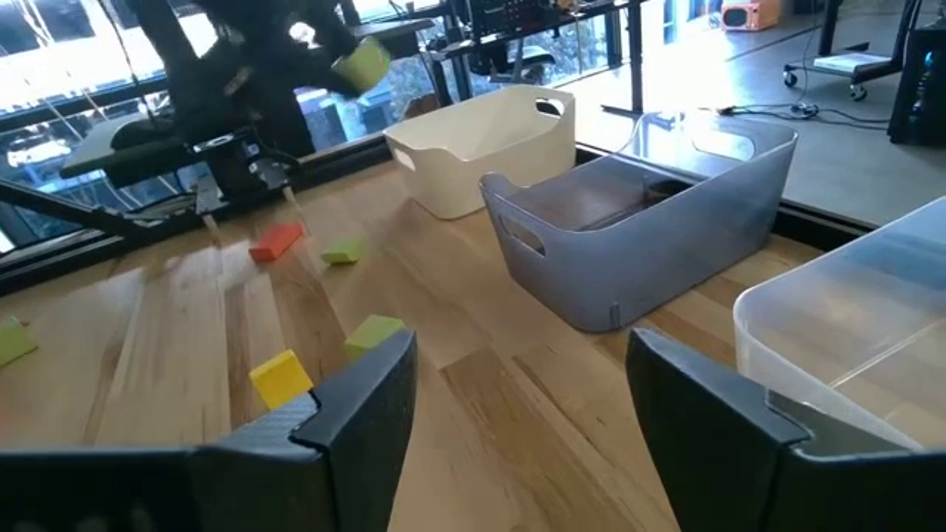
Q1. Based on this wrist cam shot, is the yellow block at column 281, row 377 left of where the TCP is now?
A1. Yes.

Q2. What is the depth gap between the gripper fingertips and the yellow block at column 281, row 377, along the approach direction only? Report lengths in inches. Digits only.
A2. 6.5

